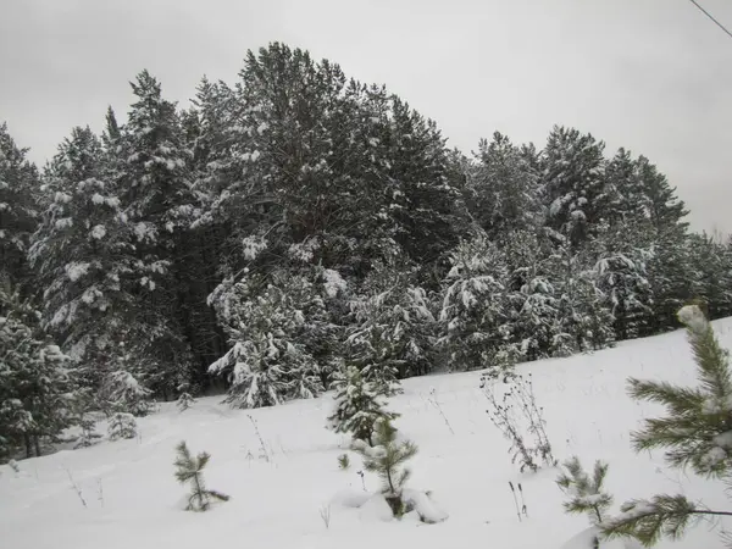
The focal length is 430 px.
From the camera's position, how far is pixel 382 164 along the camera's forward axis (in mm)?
22531

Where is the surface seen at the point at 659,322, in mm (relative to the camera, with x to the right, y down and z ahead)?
(14028, 2304, 20406)

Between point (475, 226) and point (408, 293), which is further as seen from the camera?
point (475, 226)

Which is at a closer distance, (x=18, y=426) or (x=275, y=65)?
(x=18, y=426)

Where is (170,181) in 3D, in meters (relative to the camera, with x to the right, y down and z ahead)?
(-9.28, -4.42, 20.23)

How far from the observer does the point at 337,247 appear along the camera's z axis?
61.2 feet

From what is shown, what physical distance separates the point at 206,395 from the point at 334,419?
15.6 m

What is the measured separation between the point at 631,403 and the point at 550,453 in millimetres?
1984

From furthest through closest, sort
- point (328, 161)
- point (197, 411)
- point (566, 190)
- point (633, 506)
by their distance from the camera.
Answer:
point (566, 190), point (328, 161), point (197, 411), point (633, 506)

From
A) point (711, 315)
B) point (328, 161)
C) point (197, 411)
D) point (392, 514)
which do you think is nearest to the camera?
point (392, 514)

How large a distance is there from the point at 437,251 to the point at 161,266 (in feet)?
47.6

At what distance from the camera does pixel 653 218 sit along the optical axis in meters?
35.1

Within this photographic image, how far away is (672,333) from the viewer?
1454 centimetres

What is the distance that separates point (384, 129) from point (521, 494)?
892 inches

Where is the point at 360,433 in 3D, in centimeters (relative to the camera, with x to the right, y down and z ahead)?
(-8, 229, 614)

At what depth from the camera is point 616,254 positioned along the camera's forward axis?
18516 millimetres

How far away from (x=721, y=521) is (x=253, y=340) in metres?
11.3

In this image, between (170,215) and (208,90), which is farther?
(208,90)

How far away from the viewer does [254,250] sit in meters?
17.7

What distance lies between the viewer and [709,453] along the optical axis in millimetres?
1678

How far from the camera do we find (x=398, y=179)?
76.8 feet

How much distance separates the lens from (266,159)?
18469 millimetres

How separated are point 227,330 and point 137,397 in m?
3.38
